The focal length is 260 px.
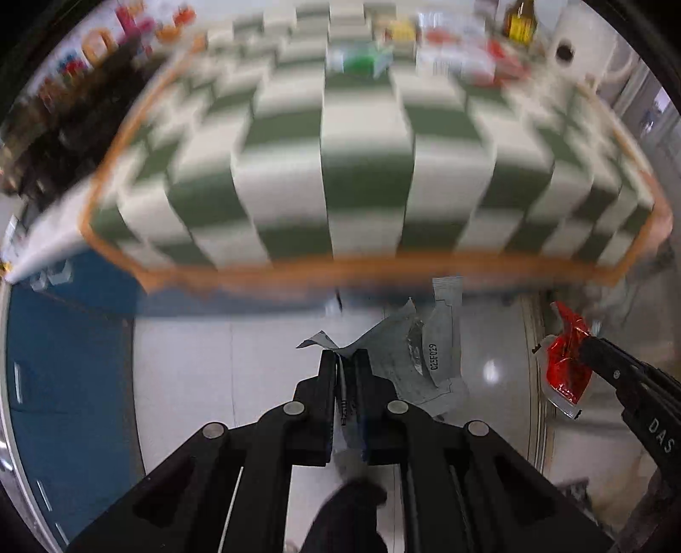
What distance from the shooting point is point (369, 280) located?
0.374 m

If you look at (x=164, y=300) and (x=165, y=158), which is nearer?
(x=165, y=158)

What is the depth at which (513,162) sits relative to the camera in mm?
182

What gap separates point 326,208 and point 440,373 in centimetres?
18.2

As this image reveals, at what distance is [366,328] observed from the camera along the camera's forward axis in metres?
0.942

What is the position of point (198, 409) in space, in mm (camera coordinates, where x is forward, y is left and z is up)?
(877, 590, -502)

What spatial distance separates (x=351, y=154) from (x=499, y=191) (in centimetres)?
15.3

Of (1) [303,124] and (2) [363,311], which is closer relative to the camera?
(1) [303,124]

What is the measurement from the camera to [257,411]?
87.3 cm

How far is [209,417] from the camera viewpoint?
868 millimetres

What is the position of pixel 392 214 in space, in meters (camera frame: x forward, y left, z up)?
(0.255, -0.052, 0.076)

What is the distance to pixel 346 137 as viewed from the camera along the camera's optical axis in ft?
0.625

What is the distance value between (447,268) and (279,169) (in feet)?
0.880

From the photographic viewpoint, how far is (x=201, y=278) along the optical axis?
366 millimetres

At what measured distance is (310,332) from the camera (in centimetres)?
94.8

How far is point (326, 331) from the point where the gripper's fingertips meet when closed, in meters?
0.827

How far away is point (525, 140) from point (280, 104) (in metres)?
0.254

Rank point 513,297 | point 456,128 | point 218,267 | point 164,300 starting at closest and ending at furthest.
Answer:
point 456,128 → point 218,267 → point 164,300 → point 513,297

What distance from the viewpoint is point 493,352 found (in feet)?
2.892

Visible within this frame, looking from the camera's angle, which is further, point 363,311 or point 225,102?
point 363,311

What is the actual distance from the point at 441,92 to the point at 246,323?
965 millimetres

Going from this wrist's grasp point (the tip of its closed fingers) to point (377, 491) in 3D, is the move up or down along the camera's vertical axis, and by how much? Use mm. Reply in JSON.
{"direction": "down", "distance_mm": 668}

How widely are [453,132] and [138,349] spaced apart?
1.392 m

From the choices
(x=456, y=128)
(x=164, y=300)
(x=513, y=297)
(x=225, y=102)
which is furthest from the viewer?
(x=513, y=297)

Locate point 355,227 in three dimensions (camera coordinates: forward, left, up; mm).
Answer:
(275, -15, 65)

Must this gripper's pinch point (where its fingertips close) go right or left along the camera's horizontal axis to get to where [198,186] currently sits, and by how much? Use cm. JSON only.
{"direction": "left", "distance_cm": 13.1}

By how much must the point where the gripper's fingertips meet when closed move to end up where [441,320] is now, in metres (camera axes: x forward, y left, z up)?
(0.003, -0.054, 0.017)
